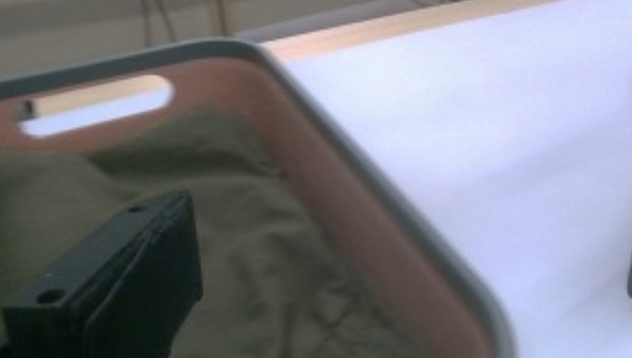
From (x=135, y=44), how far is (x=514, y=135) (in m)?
1.31

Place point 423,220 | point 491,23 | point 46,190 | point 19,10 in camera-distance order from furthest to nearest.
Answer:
point 19,10
point 491,23
point 46,190
point 423,220

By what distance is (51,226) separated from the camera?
246mm

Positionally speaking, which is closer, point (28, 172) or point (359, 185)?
point (359, 185)

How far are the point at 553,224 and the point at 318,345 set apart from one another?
0.583 ft

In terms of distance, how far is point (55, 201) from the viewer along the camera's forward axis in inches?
10.05

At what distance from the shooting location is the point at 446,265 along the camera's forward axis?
0.16 meters

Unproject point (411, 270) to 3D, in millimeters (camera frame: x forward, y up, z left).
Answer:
(181, -34, -36)

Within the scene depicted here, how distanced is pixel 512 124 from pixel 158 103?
0.861 feet

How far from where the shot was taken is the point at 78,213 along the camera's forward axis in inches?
9.94

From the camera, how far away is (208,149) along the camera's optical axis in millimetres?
299

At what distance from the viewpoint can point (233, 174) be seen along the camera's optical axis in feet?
0.97

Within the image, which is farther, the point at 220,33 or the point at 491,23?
the point at 220,33

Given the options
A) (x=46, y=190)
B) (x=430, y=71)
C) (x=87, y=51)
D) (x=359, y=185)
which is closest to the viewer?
(x=359, y=185)

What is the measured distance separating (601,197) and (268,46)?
382 millimetres

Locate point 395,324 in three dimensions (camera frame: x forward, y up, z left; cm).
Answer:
(19.7, -5.9, -3.2)

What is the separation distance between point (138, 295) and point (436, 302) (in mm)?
116

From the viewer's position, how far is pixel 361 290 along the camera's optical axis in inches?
8.69

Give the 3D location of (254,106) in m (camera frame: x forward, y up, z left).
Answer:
(0.313, 0.046, 0.038)

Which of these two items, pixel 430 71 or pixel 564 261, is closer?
pixel 564 261

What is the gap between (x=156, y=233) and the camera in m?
0.09

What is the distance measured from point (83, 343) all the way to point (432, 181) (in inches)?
11.30

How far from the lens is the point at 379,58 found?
482 millimetres
